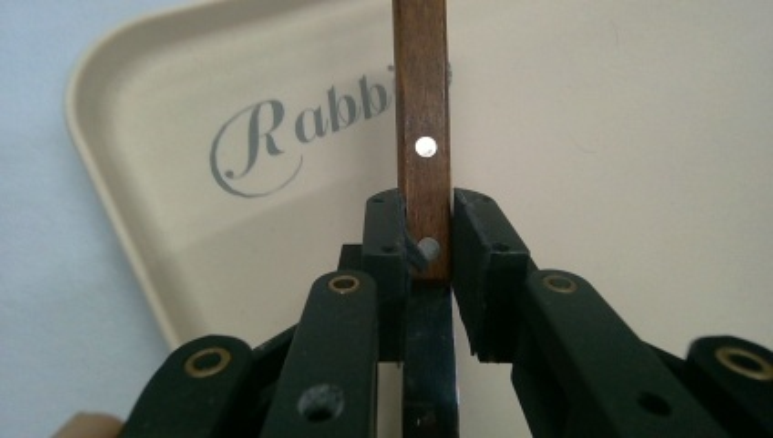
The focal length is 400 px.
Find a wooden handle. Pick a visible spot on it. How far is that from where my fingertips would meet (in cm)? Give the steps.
Where the fingertips would meet: at (420, 245), depth ≈ 11.4 cm
Wooden handle: at (425, 168), depth ≈ 9.9 cm
Ahead = object depth - fingertip depth = 9.9 - 11.4 = -1.5 cm
Right of the fingertips ≈ 0.0 cm
Down from the fingertips ≈ -2.0 cm
Total distance = √(ahead² + right² + down²) = √((-1.5)² + 0.0² + (-2.0)²) = 2.5 cm
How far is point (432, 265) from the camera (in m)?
0.10
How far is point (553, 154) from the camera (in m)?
0.16
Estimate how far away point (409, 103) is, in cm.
10.0
